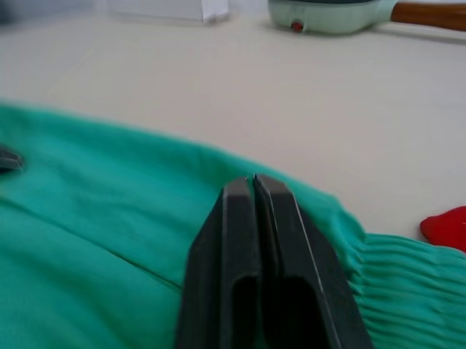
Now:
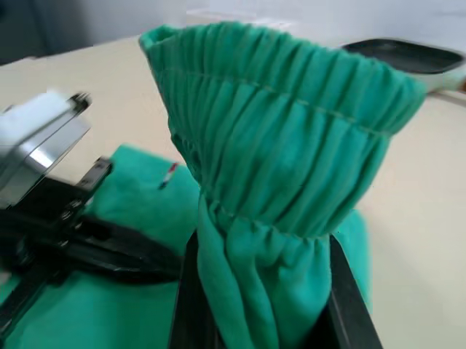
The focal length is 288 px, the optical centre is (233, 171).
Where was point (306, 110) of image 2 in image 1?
moved
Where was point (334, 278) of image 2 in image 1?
on the gripper
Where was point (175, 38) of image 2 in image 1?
moved
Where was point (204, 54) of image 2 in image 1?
moved
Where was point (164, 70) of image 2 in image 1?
moved
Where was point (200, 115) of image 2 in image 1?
moved
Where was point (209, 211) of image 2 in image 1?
moved
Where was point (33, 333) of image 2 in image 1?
out of view
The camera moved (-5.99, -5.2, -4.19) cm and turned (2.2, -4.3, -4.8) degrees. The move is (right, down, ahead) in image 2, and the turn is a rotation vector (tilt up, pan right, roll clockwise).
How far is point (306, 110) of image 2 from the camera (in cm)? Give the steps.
In image 1: it moved, so can't triangulate
Depth by eye ~ 5.4 cm
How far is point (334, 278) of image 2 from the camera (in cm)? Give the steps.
In image 1: it moves with the camera, so can't triangulate
Depth by eye ~ 6.2 cm
